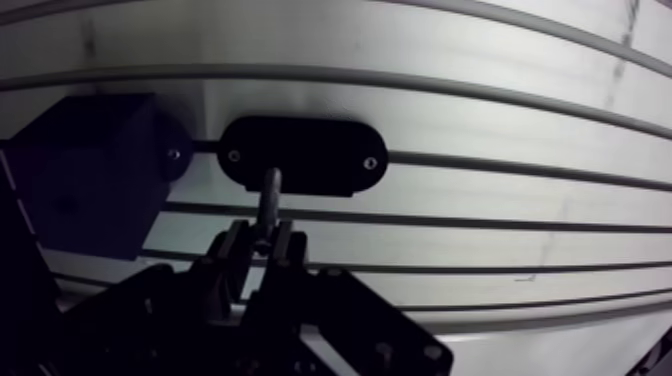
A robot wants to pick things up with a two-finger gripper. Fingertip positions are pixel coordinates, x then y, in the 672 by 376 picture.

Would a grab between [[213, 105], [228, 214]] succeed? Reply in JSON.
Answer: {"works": false, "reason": "slips"}

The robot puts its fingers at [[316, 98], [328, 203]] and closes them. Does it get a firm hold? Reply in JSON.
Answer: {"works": true}

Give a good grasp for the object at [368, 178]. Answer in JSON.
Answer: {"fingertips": [[315, 91], [319, 207]]}

